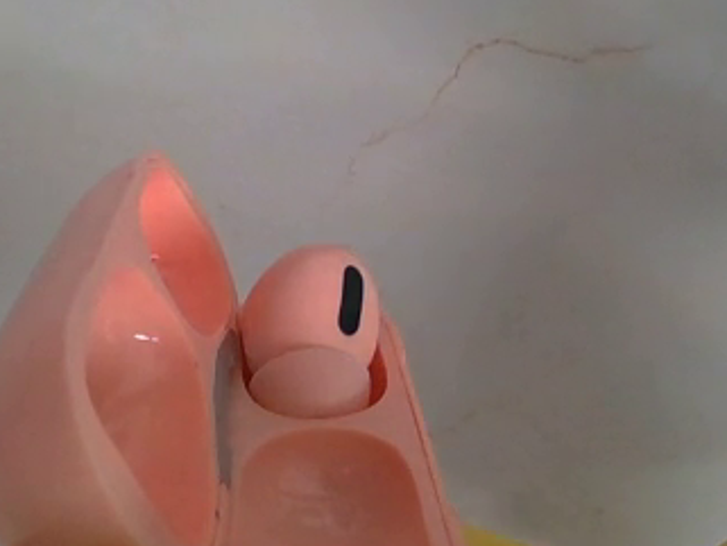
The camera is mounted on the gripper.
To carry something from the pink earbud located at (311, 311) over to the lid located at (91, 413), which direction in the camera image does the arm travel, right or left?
left

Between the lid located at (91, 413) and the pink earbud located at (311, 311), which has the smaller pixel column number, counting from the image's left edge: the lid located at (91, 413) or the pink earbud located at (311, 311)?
the lid

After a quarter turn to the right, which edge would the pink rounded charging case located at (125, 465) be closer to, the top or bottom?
top

